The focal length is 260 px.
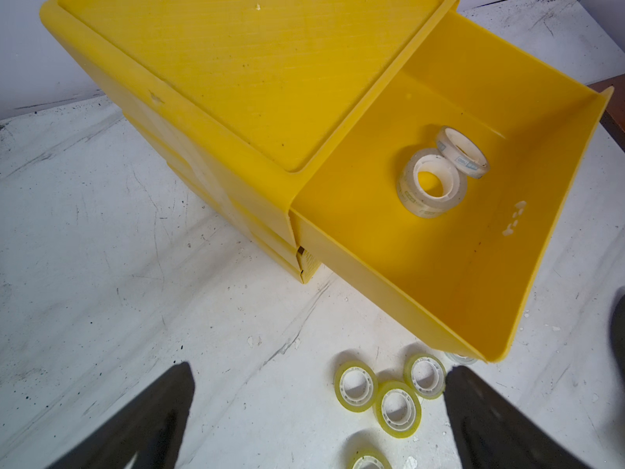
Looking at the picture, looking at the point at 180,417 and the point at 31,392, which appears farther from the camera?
the point at 31,392

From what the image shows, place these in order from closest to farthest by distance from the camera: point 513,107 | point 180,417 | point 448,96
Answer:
point 180,417 < point 513,107 < point 448,96

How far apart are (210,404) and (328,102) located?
31.1 cm

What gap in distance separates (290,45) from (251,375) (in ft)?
0.987

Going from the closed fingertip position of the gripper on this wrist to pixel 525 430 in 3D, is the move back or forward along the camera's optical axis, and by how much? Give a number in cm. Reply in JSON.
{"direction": "back", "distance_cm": 3.1}

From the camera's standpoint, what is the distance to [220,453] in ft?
0.928

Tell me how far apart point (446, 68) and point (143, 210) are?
390mm

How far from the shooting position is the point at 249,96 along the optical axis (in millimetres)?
148

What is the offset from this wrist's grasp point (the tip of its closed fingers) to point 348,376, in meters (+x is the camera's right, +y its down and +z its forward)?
(0.037, 0.102, 0.205)

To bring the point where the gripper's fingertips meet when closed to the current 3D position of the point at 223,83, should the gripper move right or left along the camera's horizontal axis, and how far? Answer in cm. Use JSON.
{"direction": "left", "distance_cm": 5.4}

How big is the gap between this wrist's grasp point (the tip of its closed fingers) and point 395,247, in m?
0.119

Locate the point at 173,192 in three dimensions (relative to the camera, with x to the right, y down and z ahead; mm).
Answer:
(-195, -56, 381)

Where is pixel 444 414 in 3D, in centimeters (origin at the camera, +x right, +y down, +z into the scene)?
(14.7, 18.6, 28.9)

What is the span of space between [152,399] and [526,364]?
0.386m

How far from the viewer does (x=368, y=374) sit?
0.947ft

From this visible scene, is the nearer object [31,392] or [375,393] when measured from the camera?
[375,393]

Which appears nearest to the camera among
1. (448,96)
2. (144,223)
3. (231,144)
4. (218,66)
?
(231,144)

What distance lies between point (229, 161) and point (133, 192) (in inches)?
12.80

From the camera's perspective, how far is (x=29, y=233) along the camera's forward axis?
1.200 feet

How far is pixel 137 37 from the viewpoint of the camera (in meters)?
0.163

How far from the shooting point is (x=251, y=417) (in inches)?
11.51

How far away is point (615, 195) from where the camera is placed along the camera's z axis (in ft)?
1.208

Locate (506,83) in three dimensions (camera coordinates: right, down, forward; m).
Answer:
(0.146, -0.106, 0.191)

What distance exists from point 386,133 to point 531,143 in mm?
118

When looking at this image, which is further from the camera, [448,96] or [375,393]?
[375,393]

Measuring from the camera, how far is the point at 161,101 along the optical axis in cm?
14.5

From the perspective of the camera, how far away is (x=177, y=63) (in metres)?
0.156
